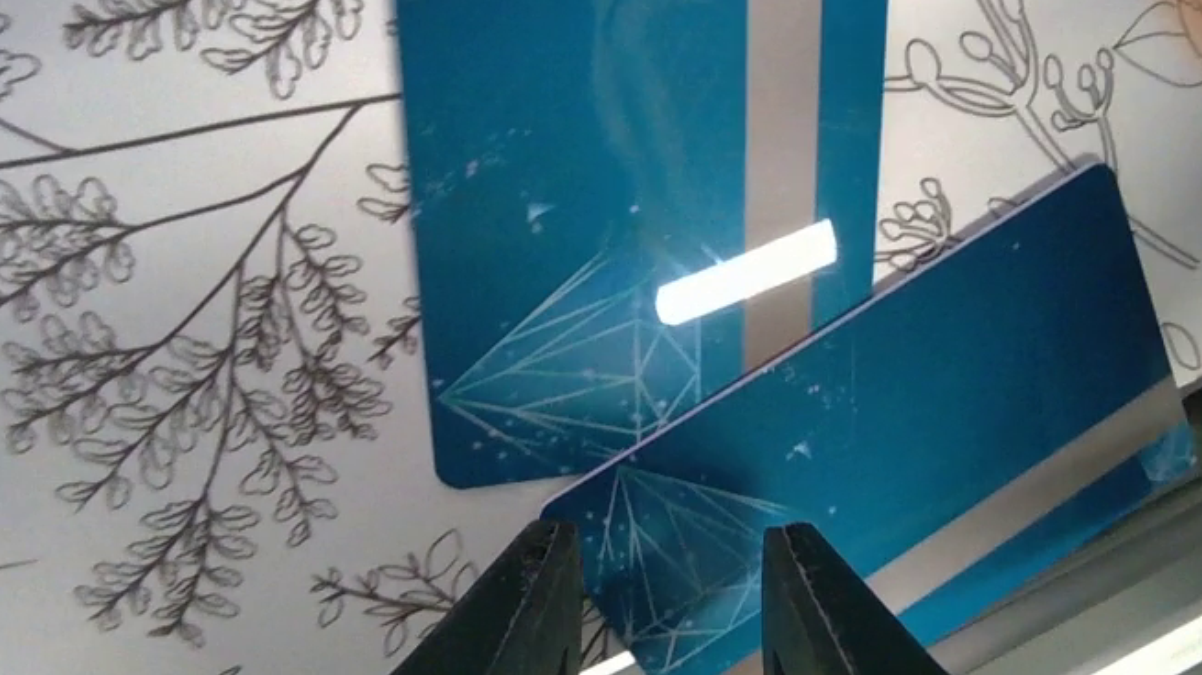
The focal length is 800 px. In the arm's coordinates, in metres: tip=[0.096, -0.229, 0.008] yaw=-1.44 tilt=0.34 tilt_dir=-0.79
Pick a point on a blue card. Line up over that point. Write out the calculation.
Blue card: at (905, 391)
Going straight down, the gripper lands at: (664, 542)
Gap right in the picture ≈ 0.033 m
Gap up in the picture ≈ 0.017 m
Picture right, in the arm's axes = (cos(yaw), sin(yaw)) = (cos(-1.44), sin(-1.44)) = (0.130, -0.991)
Picture up, in the arm's axes = (-sin(yaw), cos(yaw)) = (0.991, 0.130)
Move = gap right × picture right + gap up × picture up = 0.033 × (0.130, -0.991) + 0.017 × (0.991, 0.130) = (0.021, -0.030) m
New position = tip + move = (0.096, -0.229) + (0.021, -0.030) = (0.117, -0.259) m
Distance to move = √(0.021² + (-0.030)²) = 0.037 m
Lined up to begin with (within 0.02 m)? 0.037 ≥ 0.02, so no
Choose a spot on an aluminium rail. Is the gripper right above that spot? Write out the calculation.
Aluminium rail: at (1164, 609)
Going straight down, the gripper lands at: (664, 542)
Gap right in the picture ≈ 0.082 m
Gap up in the picture ≈ -0.027 m
Picture right, in the arm's axes = (cos(yaw), sin(yaw)) = (cos(-1.44), sin(-1.44)) = (0.130, -0.991)
Picture up, in the arm's axes = (-sin(yaw), cos(yaw)) = (0.991, 0.130)
Move = gap right × picture right + gap up × picture up = 0.082 × (0.130, -0.991) + (-0.027) × (0.991, 0.130) = (-0.016, -0.085) m
New position = tip + move = (0.096, -0.229) + (-0.016, -0.085) = (0.080, -0.314) m
Distance to move = √((-0.016)² + (-0.085)²) = 0.086 m
Lined up (within 0.02 m)? 0.086 ≥ 0.02, so no
